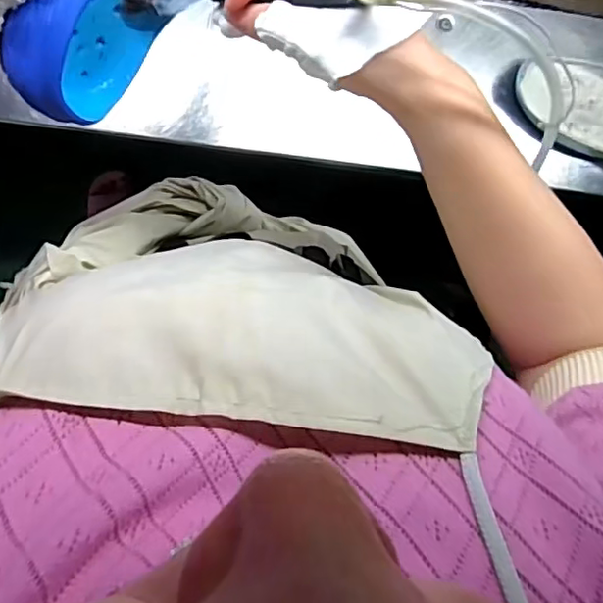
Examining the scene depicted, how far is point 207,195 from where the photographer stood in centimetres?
45.3

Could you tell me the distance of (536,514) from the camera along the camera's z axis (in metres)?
0.237

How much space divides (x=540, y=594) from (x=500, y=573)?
0.013 metres

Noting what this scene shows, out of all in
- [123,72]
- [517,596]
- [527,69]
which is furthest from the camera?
[527,69]

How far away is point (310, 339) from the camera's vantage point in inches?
10.85

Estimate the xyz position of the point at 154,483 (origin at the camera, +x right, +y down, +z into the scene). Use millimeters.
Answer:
(-52, 62, 229)

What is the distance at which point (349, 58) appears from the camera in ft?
0.883

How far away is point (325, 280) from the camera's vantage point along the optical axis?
0.327 metres

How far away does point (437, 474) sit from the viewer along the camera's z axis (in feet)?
0.804

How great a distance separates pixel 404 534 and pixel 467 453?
40 mm

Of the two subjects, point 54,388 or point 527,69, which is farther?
point 527,69

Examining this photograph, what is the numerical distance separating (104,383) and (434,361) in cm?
14.2

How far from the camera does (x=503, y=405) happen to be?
0.271 m

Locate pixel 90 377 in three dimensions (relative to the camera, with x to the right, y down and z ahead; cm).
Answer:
(-8.4, 2.9, 25.2)

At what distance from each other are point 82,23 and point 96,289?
14.7cm

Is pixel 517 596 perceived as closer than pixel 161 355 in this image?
Yes

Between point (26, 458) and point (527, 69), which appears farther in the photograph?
point (527, 69)

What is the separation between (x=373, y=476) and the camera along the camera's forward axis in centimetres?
24.6

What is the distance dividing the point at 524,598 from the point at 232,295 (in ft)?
0.526

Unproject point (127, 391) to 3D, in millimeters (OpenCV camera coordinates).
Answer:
(-69, 34, 250)

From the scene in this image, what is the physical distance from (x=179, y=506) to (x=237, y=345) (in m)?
0.064

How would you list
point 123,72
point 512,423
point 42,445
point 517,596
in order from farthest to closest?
point 123,72 → point 512,423 → point 42,445 → point 517,596

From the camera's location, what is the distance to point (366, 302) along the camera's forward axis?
0.316m
